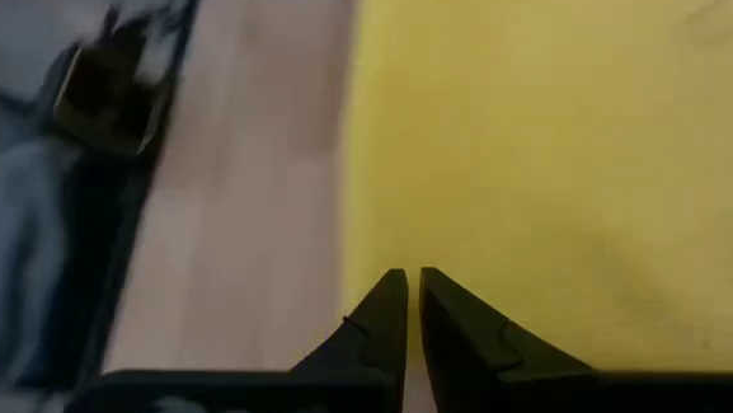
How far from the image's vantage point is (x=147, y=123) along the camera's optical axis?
0.214 m

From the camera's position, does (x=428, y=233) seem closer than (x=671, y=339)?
No

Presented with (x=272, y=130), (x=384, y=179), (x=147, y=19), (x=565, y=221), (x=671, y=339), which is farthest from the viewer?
(x=147, y=19)

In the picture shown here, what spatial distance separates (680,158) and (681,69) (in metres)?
0.027

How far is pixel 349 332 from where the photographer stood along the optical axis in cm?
6.9

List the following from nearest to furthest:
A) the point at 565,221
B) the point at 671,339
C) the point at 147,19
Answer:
the point at 671,339
the point at 565,221
the point at 147,19

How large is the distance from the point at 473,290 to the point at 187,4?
0.267 metres

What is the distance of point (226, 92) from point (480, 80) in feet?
0.443

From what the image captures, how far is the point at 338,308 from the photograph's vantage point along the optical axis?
14.1cm

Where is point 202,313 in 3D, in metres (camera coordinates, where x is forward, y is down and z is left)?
(0.171, 0.044, 0.068)

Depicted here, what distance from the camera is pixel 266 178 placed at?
18.1 centimetres

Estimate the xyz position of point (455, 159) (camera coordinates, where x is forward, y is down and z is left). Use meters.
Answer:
(0.139, -0.016, -0.030)

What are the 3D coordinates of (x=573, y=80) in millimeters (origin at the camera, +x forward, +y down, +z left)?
(130, -40, -65)

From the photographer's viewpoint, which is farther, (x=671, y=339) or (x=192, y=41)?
(x=192, y=41)

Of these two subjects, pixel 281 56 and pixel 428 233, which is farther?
pixel 281 56

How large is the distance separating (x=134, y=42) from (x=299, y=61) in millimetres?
100

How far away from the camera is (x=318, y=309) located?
0.475ft

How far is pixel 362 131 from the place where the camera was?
162mm

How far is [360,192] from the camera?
0.501ft

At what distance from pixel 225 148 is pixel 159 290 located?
7.3 cm

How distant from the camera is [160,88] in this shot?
0.227 metres

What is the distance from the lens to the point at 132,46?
0.726ft

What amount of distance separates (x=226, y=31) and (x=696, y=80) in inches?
8.78
